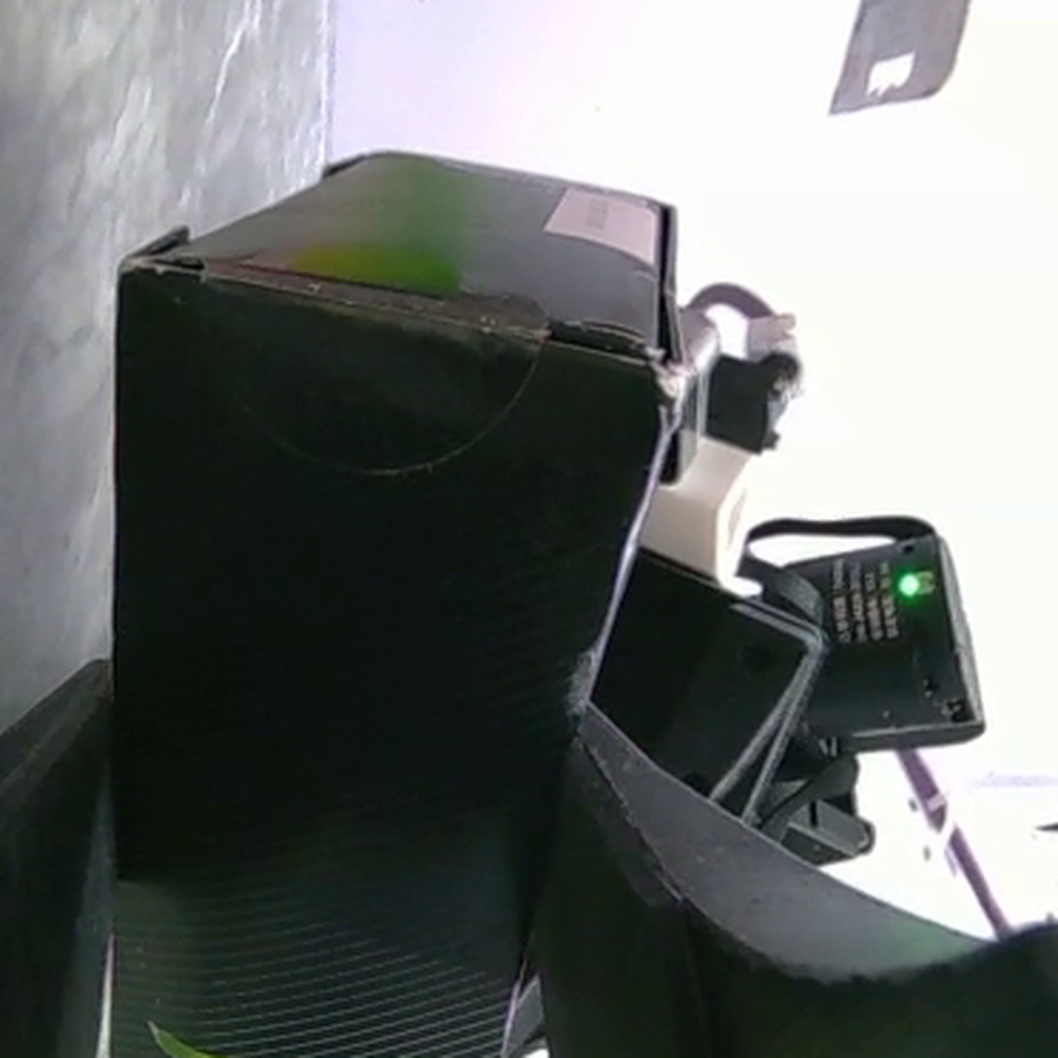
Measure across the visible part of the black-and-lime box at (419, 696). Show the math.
Real span: about 4.9 cm
Opposite edges: (114, 693), (586, 698)
Span in pixels = sqrt((586 - 114)^2 + (698 - 693)^2) = 472 px
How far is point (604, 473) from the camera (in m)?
0.099
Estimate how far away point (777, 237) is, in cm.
63.8
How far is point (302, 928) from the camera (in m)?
0.126
